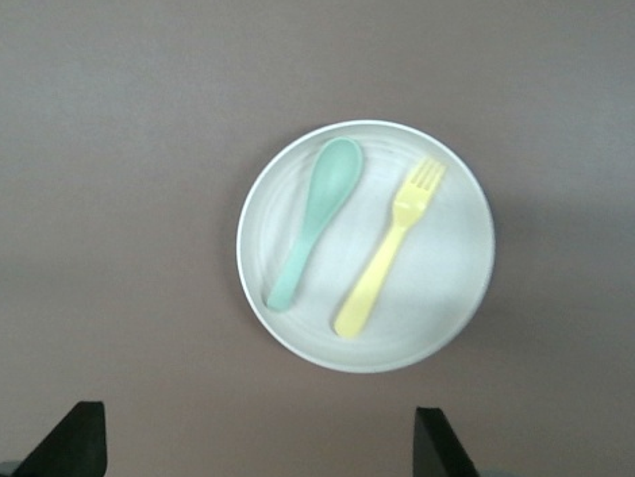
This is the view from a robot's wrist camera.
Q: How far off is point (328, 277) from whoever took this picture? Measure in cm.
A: Maybe 43.6 cm.
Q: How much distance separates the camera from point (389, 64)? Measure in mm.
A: Looks like 414 mm.
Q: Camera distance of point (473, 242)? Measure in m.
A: That's 0.424 m.
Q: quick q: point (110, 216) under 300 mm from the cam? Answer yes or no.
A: No
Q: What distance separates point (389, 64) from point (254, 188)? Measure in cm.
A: Around 14.5 cm.
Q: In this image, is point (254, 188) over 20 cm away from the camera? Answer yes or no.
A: Yes
